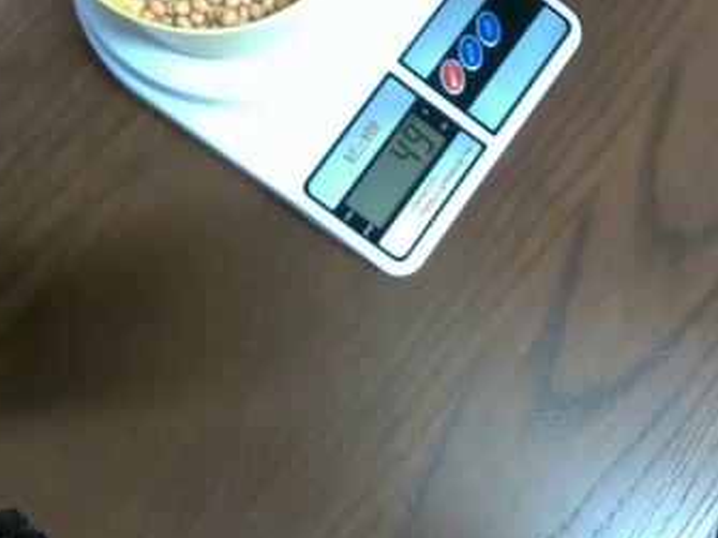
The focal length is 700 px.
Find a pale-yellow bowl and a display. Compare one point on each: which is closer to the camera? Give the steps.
Pale-yellow bowl: pixel (208, 46), depth ≈ 26.7 cm
Display: pixel (412, 151), depth ≈ 31.2 cm
Depths: 26.7 < 31.2
Closer to the camera: pale-yellow bowl
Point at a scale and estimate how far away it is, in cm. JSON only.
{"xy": [369, 114], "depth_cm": 31.0}
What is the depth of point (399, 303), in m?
0.32
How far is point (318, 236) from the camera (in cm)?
32.4
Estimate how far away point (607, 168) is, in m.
0.33
